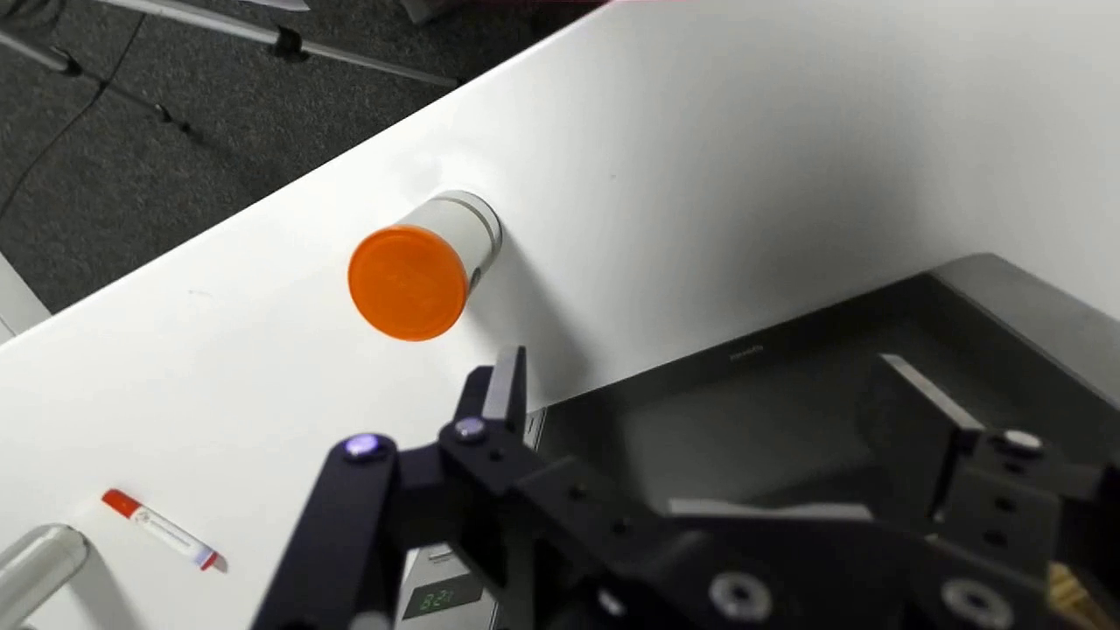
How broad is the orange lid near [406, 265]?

approx. 75mm

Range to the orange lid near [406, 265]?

approx. 373mm

